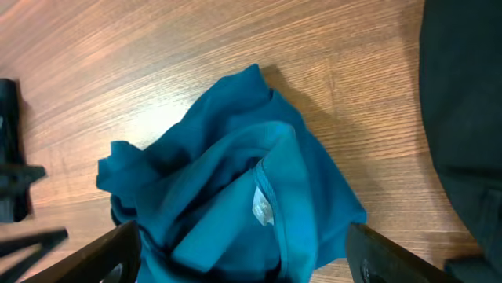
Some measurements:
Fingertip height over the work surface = 167 mm
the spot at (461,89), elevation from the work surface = 21 mm
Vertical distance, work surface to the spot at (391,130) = 0 mm
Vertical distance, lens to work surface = 252 mm
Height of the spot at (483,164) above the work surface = 21 mm
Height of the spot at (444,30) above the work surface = 22 mm
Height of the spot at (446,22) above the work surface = 23 mm
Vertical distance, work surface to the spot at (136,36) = 0 mm
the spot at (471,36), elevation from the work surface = 26 mm
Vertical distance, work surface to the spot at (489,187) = 23 mm
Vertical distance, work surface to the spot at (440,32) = 21 mm
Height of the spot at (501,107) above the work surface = 26 mm
